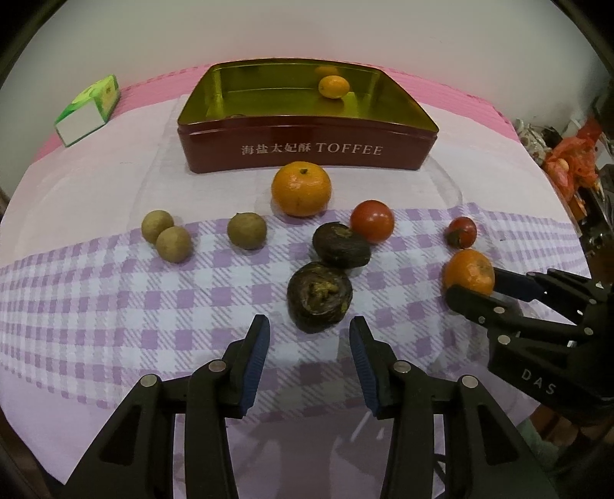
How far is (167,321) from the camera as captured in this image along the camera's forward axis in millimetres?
127

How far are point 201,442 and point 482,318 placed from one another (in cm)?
14.4

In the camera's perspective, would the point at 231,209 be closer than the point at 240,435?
No

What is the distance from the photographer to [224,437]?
0.157 ft

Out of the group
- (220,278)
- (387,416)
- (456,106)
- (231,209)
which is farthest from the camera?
(456,106)

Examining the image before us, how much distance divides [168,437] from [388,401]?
7.3cm

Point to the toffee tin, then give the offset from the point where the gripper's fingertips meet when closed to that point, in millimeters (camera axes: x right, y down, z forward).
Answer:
(307, 148), offset (-1, -126, 49)

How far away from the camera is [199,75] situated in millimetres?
288

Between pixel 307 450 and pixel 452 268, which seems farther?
pixel 452 268

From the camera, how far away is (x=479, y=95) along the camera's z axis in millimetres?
405

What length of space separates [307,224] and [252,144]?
3.10 inches

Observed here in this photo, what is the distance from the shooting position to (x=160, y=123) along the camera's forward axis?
8.58 inches

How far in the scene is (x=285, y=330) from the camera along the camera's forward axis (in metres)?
0.136

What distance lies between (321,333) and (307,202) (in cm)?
8.3

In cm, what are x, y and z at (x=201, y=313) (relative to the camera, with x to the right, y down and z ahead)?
(-6.6, 3.3, 13.3)

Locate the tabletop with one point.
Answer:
[96, 184]

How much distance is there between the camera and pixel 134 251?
5.66 inches

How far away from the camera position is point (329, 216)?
174 mm

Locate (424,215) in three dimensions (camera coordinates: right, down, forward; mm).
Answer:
(102, -38, 188)

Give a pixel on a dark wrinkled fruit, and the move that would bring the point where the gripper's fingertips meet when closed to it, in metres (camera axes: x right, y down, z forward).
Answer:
(319, 296), offset (0.006, -0.015, -0.009)
